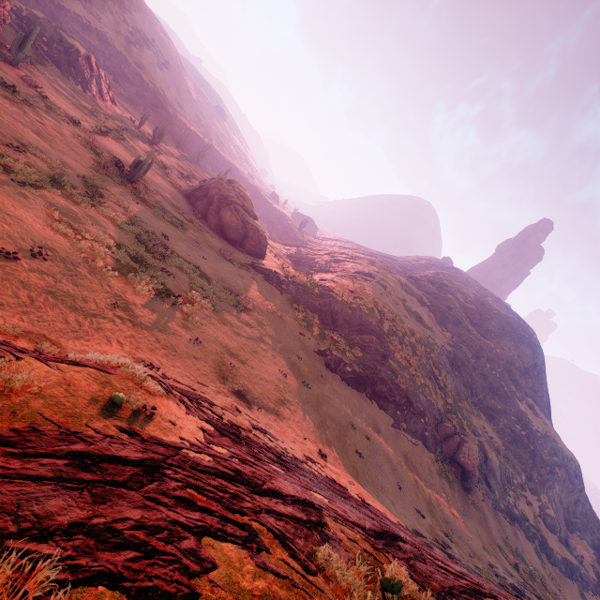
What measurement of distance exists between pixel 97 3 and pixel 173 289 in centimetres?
7216

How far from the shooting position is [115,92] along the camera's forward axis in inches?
2031

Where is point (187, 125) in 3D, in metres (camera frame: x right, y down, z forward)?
(-24.25, -37.85, 64.94)

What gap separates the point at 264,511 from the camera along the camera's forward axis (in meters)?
4.09

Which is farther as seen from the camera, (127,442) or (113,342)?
(113,342)

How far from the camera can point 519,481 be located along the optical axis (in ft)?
116

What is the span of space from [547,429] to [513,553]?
94.1 feet

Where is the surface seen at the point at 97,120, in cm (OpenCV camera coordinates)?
(-1970, -1743, 2912)

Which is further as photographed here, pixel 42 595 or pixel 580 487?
pixel 580 487

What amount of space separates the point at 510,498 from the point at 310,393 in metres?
29.2

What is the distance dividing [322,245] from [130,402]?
2525 inches

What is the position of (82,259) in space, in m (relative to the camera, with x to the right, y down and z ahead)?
(-8.79, -1.65, 12.16)

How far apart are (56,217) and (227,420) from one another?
1149 cm

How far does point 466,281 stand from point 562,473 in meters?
40.2

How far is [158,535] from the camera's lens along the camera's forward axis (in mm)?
2691

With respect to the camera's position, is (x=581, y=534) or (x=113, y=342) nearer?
(x=113, y=342)

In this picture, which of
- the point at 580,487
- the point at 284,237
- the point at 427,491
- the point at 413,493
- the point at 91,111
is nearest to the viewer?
the point at 413,493

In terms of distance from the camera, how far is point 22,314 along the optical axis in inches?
332

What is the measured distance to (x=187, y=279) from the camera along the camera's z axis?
17.8 m

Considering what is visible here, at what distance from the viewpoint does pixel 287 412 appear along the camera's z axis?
15.0 metres

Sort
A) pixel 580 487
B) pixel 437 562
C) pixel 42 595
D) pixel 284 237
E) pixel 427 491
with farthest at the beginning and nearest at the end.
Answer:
pixel 284 237 > pixel 580 487 > pixel 427 491 > pixel 437 562 > pixel 42 595

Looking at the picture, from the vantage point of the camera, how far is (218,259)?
2498 centimetres

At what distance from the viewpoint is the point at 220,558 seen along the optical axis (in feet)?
8.79
